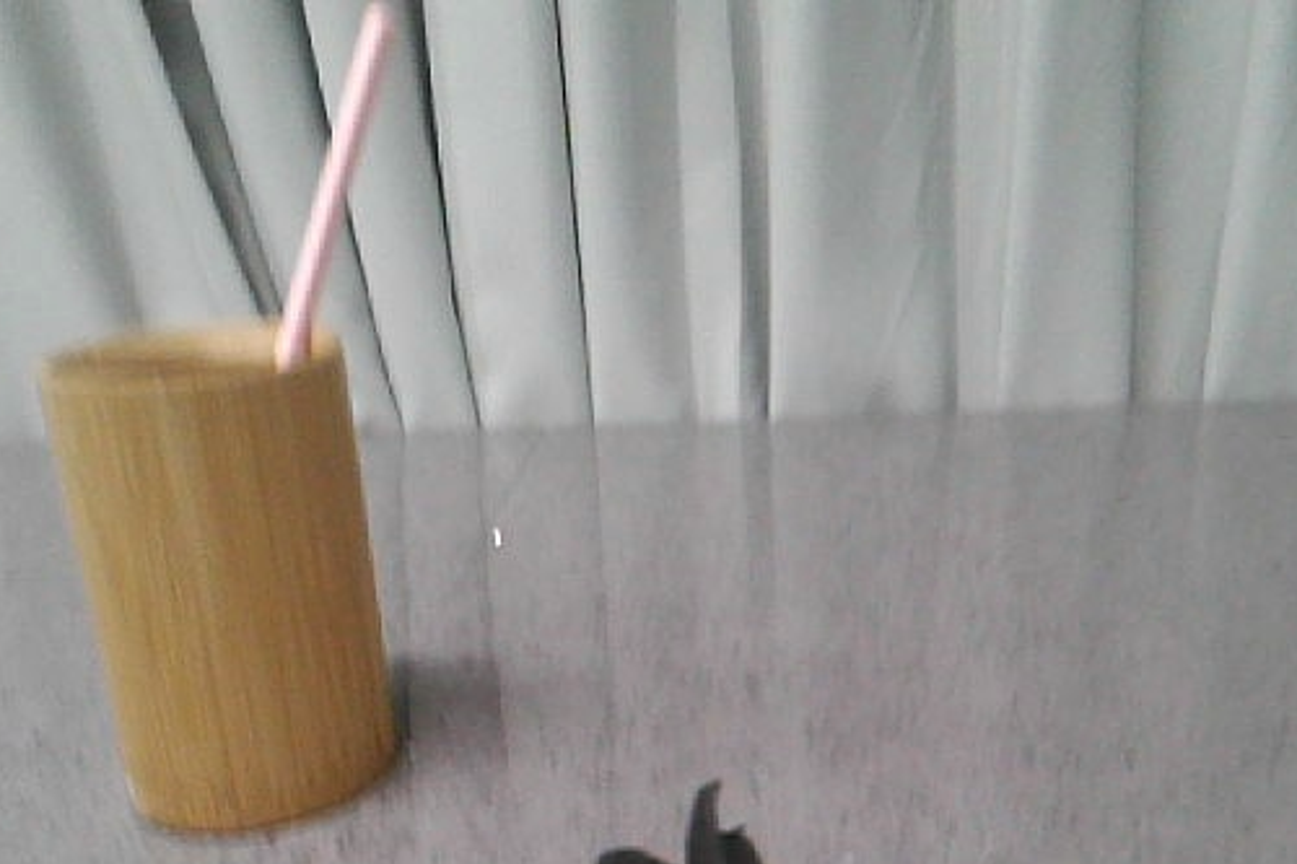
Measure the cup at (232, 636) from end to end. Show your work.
Real size ≈ 15.1 cm
Endpoints: (185, 330), (262, 823)
Apparent size = √((262 − 185)² + (823 − 330)²) = 499 px
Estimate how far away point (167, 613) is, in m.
0.34
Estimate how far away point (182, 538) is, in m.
0.34
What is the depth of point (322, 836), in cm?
36.8
